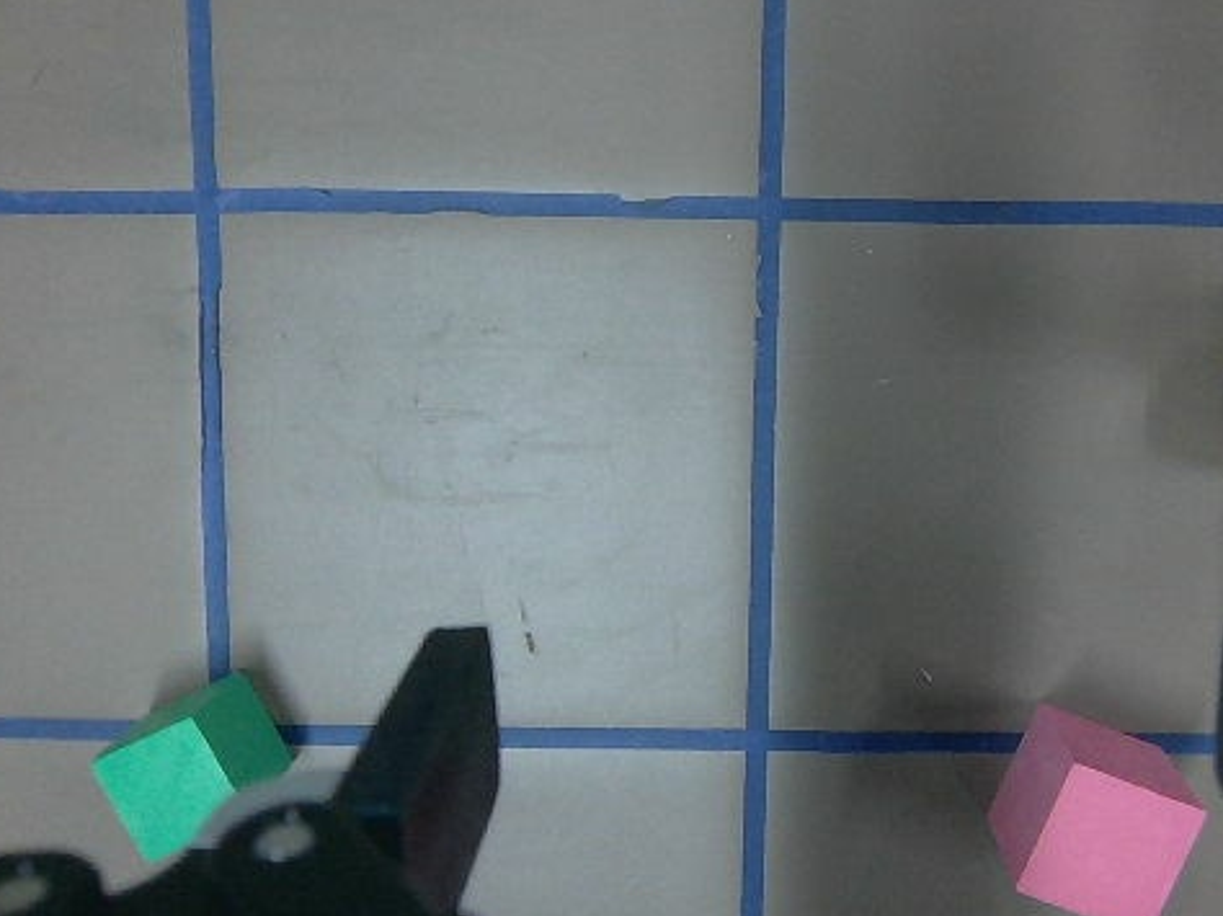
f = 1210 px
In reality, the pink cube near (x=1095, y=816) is 80 millimetres wide.
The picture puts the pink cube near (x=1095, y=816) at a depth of 478 millimetres.
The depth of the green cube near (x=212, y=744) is 485 millimetres.
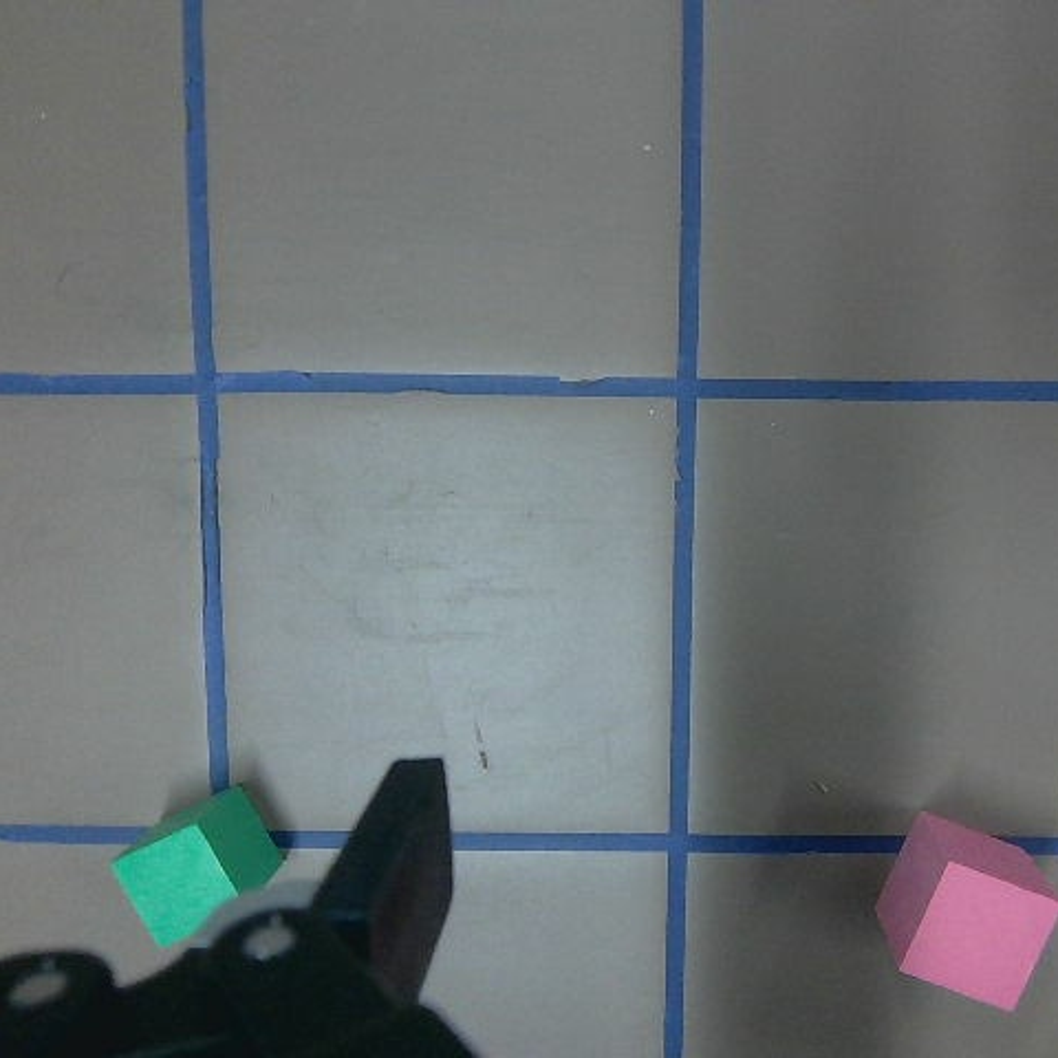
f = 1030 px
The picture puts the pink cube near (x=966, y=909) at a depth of 478 millimetres.
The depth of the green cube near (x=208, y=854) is 482 millimetres.
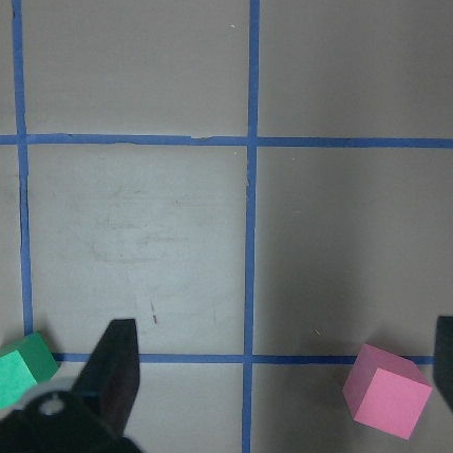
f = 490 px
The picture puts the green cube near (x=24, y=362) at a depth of 483 millimetres.
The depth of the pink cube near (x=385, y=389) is 479 millimetres.
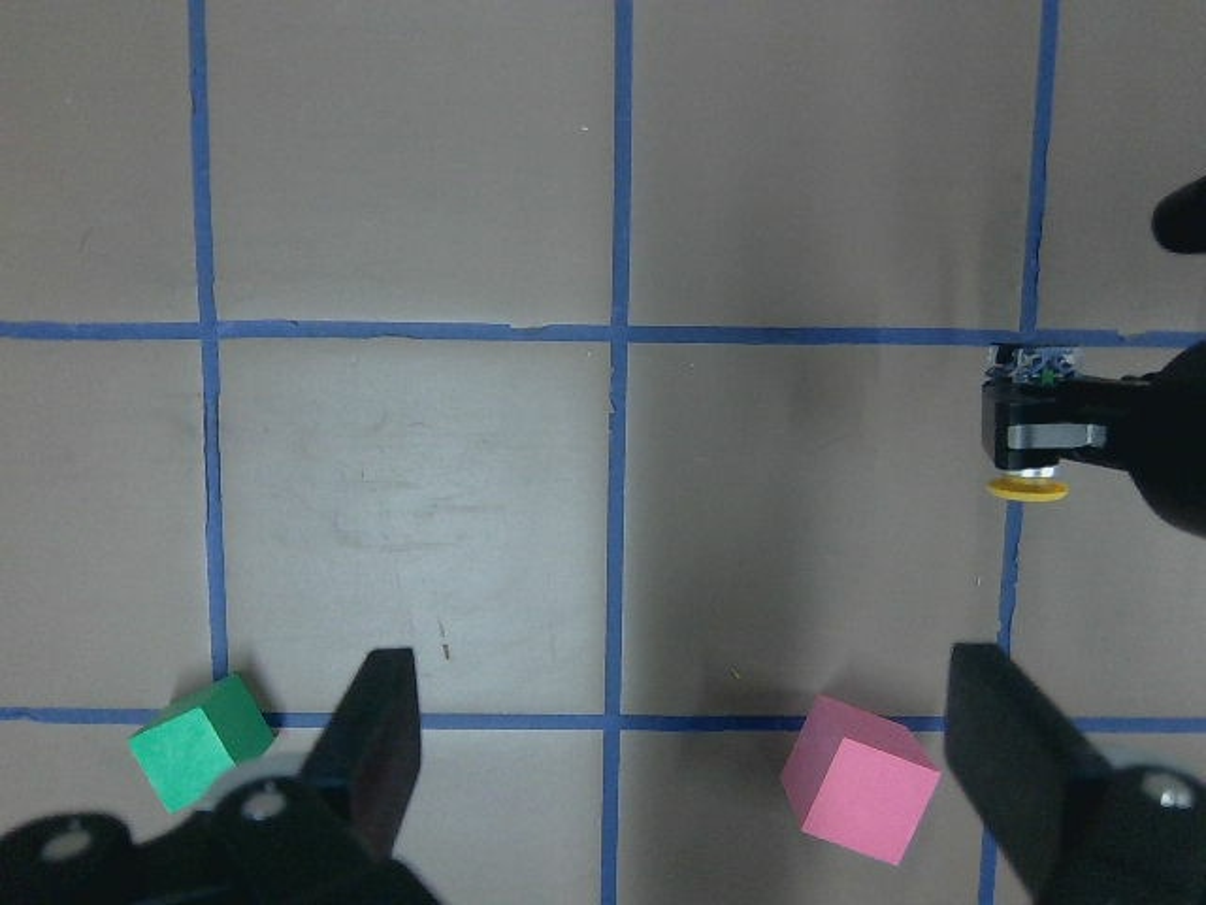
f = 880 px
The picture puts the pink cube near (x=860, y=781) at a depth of 480 millimetres.
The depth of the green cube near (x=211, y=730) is 482 millimetres.
